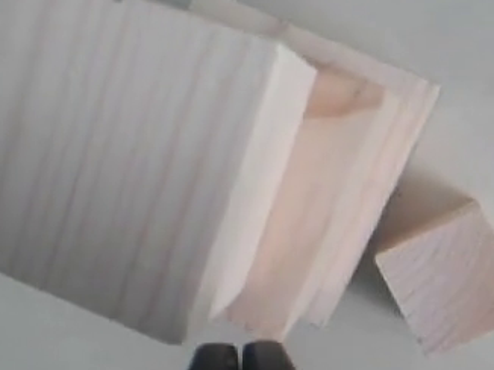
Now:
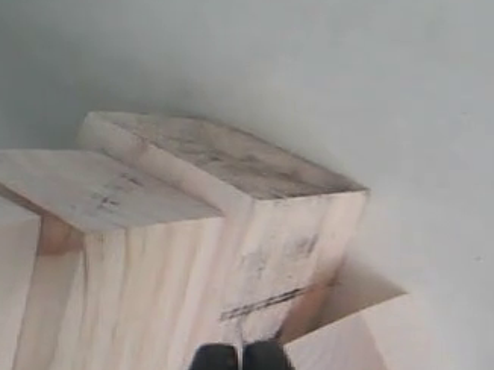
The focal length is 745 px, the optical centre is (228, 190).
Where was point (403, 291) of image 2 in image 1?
[469, 197]
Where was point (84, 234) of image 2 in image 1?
[380, 87]
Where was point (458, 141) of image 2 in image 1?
out of view
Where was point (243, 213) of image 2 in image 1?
[415, 95]
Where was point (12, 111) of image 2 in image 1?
out of view
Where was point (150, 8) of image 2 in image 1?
out of view
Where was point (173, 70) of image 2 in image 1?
out of view
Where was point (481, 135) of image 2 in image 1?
out of view
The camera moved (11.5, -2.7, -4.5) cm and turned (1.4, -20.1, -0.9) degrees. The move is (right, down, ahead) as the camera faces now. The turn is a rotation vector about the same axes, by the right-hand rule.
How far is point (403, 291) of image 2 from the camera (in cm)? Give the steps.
In image 1: (469, 197)
Lens distortion: small
Without the rotation = (469, 197) rotated by (-1.4, 20.1, 0.9) degrees = (811, 226)
Disparity in x = 811 - 403 = 408 px
Pixels from centre = 811 - 228 = 583 px
Depth = (focal length * move right - pixels from centre * move ahead) / disparity = (745 * 11.5 - 583 * (-4.5)) / 408 = (8567.5 - (-2623.5)) / 408 = 11191 / 408 = 27.4 cm
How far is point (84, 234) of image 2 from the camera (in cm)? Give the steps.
In image 1: (380, 87)
Lens distortion: small
Without the rotation = (380, 87) rotated by (-1.4, 20.1, 0.9) degrees = (688, 97)
Disparity in x = 688 - 84 = 604 px
Pixels from centre = 688 - 228 = 460 px
Depth = (focal length * move right - pixels from centre * move ahead) / disparity = (745 * 11.5 - 460 * (-4.5)) / 604 = (8567.5 - (-2070)) / 604 = 10637.5 / 604 = 17.6 cm
